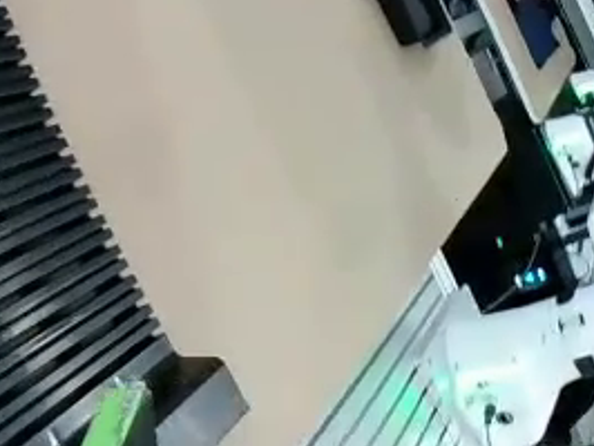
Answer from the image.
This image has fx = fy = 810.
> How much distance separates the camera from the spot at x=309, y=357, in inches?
Approximately 20.6 in.
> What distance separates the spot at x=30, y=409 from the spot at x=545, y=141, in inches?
Approximately 71.4 in.
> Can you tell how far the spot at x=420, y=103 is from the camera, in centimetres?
Approximately 87.5 cm.
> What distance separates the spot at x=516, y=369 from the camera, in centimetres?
Approximately 97.4 cm.
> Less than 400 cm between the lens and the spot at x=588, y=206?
Yes.
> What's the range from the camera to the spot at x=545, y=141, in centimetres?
Approximately 194.0 cm.
